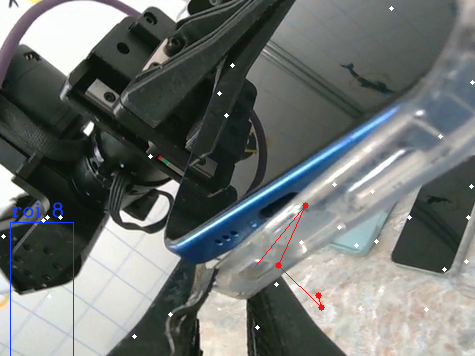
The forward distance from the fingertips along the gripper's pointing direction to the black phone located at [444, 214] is 23.6 centimetres.
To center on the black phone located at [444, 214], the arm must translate right.
